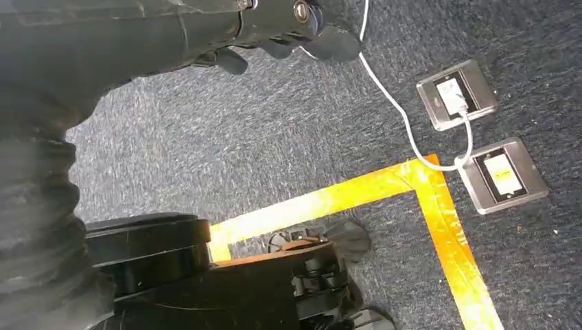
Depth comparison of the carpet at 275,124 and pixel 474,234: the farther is the carpet at 275,124.
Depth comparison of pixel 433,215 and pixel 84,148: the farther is pixel 84,148.
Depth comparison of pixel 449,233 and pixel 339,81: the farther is pixel 339,81.
